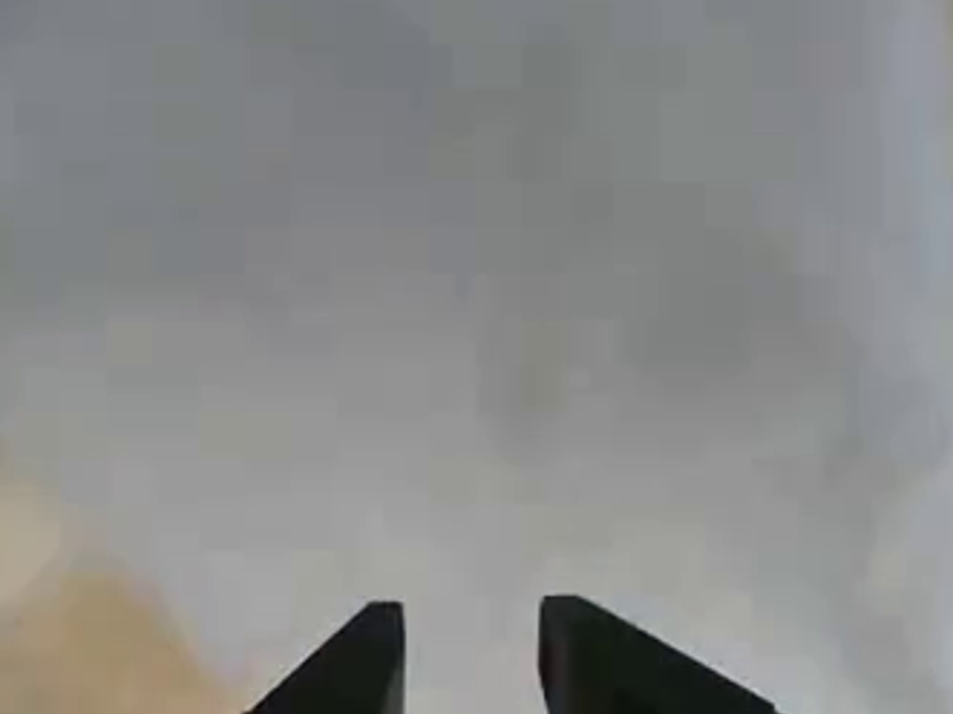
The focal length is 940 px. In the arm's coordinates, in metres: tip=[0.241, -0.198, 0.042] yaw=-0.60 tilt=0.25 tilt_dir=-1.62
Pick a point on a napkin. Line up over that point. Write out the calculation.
Napkin: at (413, 295)
Going straight down, the gripper lands at: (415, 444)
Error right in the picture ≈ 0.000 m
Error up in the picture ≈ 0.025 m
Picture right, in the arm's axes = (cos(yaw), sin(yaw)) = (cos(-0.60), sin(-0.60)) = (0.825, -0.565)
Picture up, in the arm's axes = (-sin(yaw), cos(yaw)) = (0.565, 0.825)
Move = error right * picture right + error up * picture up = 0.000 * (0.825, -0.565) + 0.025 * (0.565, 0.825) = (0.014, 0.021) m
New position = tip + move = (0.241, -0.198) + (0.014, 0.021) = (0.255, -0.177) m
Length of the move = sqrt(0.014^2 + 0.021^2) = 0.025 m
Lined up before moving (within 0.02 m)? 0.025 >= 0.02, so no
